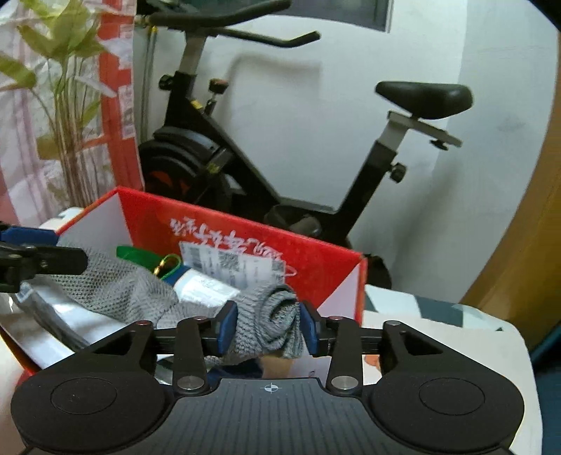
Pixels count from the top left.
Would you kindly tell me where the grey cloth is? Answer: The grey cloth is in the red box, on top of other items.
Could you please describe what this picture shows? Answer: A black gripper is held over a red box containing a grey cloth and other items on a white table, with an exercise bike against a pale wall behind it.
What is the range offset of point x=366, y=258 behind point x=348, y=71? [metres] Answer: 0.339
Which one is deeper in the image, the point @ x=203, y=285 or the black exercise bike @ x=238, y=165? Answer: black exercise bike
What depth does the camera see point x=245, y=200 at? [metres] Answer: 0.796
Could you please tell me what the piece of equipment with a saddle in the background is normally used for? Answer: It is normally used for indoor cycling workouts.
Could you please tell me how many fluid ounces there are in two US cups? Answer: There are 16 US fluid ounces in two US cups.
Tell me how far into the scene point x=252, y=252 sits, measured from the camera. [metres] Answer: 0.273
